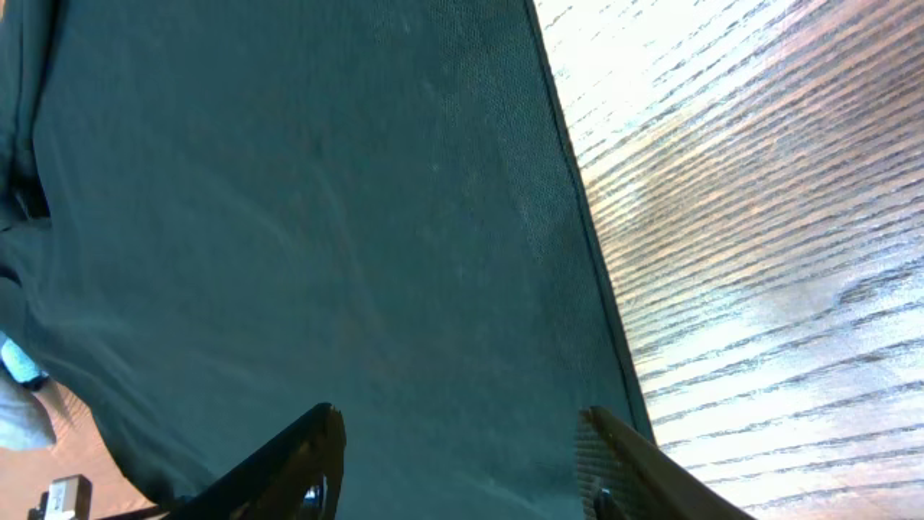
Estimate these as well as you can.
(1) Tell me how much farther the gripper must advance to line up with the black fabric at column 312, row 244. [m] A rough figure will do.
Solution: 0.13 metres
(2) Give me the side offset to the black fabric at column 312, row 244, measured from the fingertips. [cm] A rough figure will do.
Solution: Left: 7 centimetres
